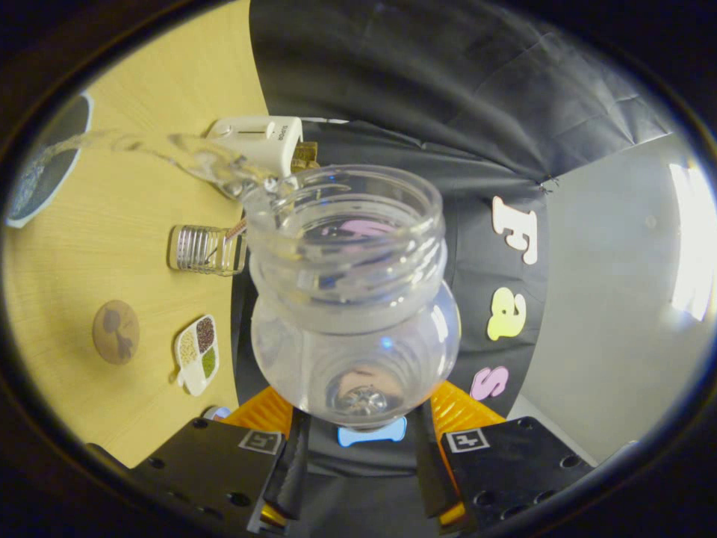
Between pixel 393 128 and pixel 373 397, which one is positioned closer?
pixel 373 397

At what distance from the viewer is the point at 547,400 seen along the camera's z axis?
892 mm

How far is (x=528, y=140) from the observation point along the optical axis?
0.739 m

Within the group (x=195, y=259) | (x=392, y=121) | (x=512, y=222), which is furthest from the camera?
(x=512, y=222)

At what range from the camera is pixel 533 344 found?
0.962 m

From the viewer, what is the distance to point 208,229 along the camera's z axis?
12.59 inches

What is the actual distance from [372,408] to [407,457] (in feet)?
3.626

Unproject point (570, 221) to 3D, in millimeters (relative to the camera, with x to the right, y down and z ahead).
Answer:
(1191, -327, 967)

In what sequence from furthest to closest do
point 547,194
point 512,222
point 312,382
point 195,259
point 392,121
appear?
point 547,194
point 512,222
point 392,121
point 195,259
point 312,382

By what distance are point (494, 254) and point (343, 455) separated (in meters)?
1.129

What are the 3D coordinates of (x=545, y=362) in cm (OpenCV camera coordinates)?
(105.7, 59.3, 98.7)

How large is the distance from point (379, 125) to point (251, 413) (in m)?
1.044

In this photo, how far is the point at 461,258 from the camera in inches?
34.42

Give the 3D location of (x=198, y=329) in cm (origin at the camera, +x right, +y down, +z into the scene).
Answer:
(-29.7, 12.4, 36.9)

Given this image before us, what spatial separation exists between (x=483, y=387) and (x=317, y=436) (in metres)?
0.733

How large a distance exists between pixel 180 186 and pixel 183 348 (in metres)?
0.298

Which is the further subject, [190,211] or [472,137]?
[472,137]

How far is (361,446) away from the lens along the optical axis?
699 millimetres

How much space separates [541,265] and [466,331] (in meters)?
0.623

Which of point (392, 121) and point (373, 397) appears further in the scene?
point (392, 121)

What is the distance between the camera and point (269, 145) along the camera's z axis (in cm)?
31.6

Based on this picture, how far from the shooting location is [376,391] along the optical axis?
7.8cm

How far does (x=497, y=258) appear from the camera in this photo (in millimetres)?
920
